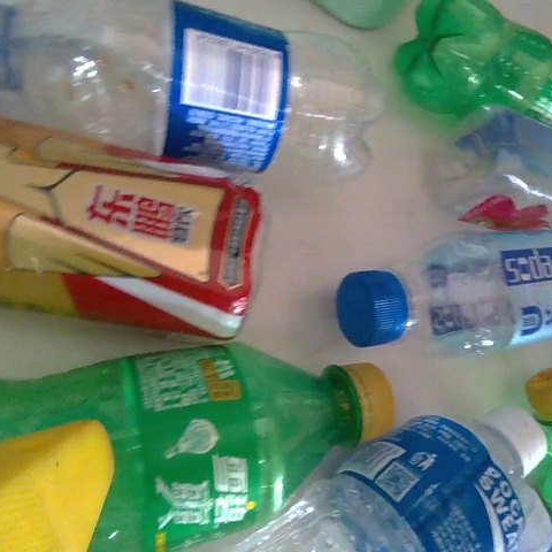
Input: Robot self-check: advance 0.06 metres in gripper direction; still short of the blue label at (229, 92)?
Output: yep
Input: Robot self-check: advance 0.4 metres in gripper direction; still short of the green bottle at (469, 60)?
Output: nope
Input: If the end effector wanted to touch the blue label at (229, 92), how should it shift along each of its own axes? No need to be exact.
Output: Using the gripper's own axes, the move from the fingertips to the blue label at (229, 92) is 4 centimetres left, 6 centimetres up and 10 centimetres forward.
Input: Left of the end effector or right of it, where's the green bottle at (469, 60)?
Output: Pretty sure it's right.
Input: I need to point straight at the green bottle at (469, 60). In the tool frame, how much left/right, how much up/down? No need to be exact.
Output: Move the gripper 7 centimetres right and 7 centimetres up.
